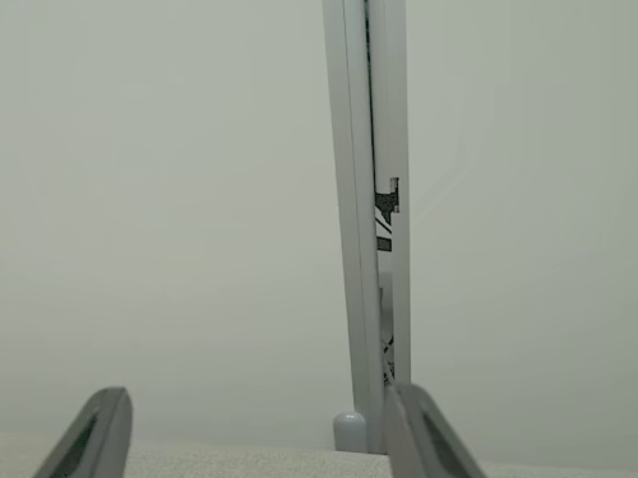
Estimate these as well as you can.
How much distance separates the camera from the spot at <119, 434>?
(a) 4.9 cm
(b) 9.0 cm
(b)
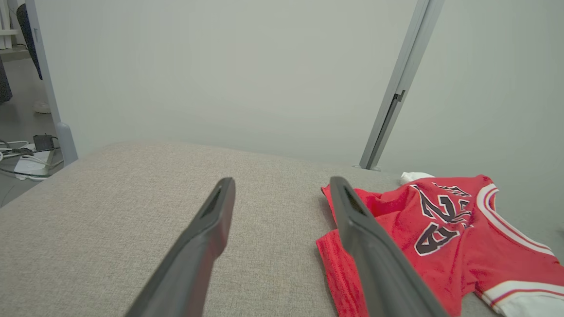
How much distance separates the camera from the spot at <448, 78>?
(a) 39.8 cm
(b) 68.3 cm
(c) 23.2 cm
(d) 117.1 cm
(b)
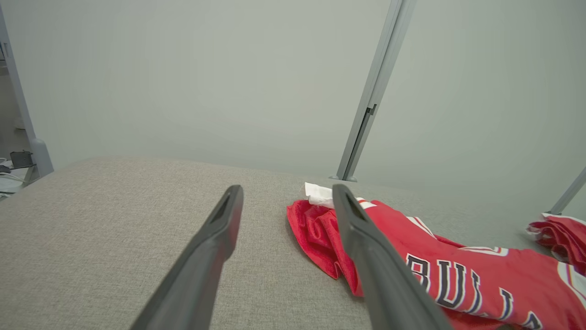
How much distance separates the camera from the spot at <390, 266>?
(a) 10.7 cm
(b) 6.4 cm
(b)
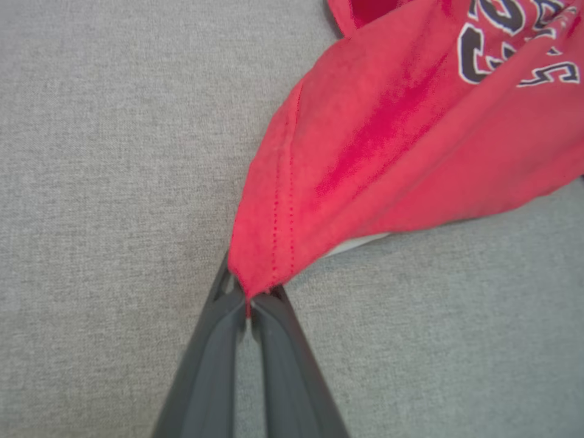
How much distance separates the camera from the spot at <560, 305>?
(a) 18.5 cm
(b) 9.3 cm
(a)
